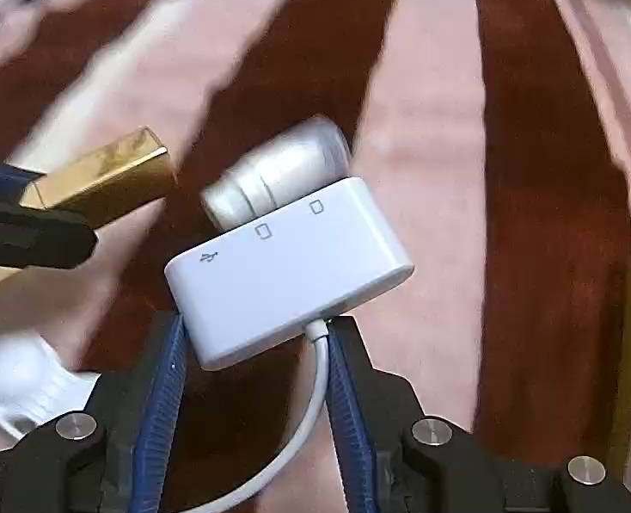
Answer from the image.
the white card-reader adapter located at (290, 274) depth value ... 12 centimetres
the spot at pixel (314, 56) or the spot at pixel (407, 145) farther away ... the spot at pixel (314, 56)
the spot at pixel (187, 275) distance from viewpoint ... 12 centimetres
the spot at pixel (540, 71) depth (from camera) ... 29 centimetres
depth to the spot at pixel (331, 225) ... 12 centimetres
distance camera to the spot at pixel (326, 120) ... 24 centimetres
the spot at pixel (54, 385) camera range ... 15 centimetres
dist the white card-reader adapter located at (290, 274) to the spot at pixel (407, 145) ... 13 centimetres
